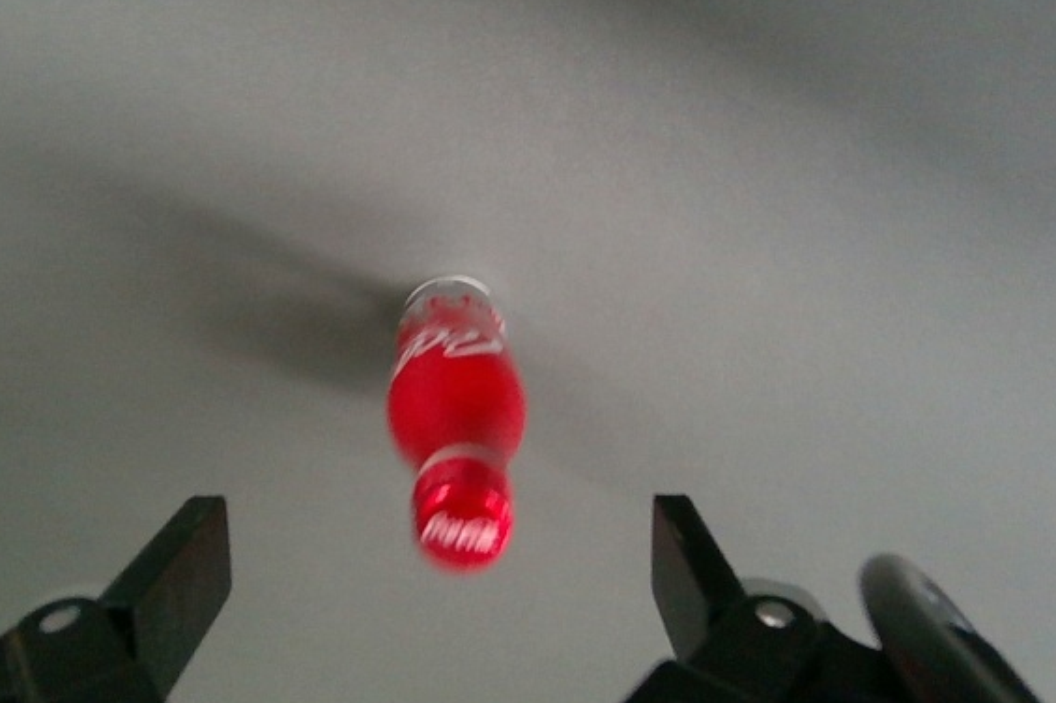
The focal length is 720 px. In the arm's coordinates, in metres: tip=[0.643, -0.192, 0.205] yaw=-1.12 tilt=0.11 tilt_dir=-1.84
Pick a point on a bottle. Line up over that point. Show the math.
Bottle: at (455, 404)
Going straight down, the gripper lands at: (427, 360)
Offset right in the image ≈ 0.008 m
Offset up in the image ≈ -0.006 m
Image right, in the arm's axes = (cos(yaw), sin(yaw)) = (cos(-1.12), sin(-1.12)) = (0.436, -0.900)
Image up, in the arm's axes = (-sin(yaw), cos(yaw)) = (0.900, 0.436)
Move = offset right × image right + offset up × image up = 0.008 × (0.436, -0.900) + (-0.006) × (0.900, 0.436) = (-0.002, -0.010) m
Goal = tip + move = (0.643, -0.192) + (-0.002, -0.010) = (0.641, -0.202) m
Length of the move = √((-0.002)² + (-0.010)²) = 0.010 m
Lined up before moving (within 0.02 m)? 0.010 < 0.02, so yes
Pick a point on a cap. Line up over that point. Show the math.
Cap: at (462, 492)
Going straight down, the gripper lands at: (427, 360)
Offset right in the image ≈ 0.008 m
Offset up in the image ≈ -0.012 m
Image right, in the arm's axes = (cos(yaw), sin(yaw)) = (cos(-1.12), sin(-1.12)) = (0.436, -0.900)
Image up, in the arm's axes = (-sin(yaw), cos(yaw)) = (0.900, 0.436)
Move = offset right × image right + offset up × image up = 0.008 × (0.436, -0.900) + (-0.012) × (0.900, 0.436) = (-0.007, -0.012) m
Goal = tip + move = (0.643, -0.192) + (-0.007, -0.012) = (0.636, -0.204) m
Length of the move = √((-0.007)² + (-0.012)²) = 0.014 m
Lined up before moving (within 0.02 m)? 0.014 < 0.02, so yes
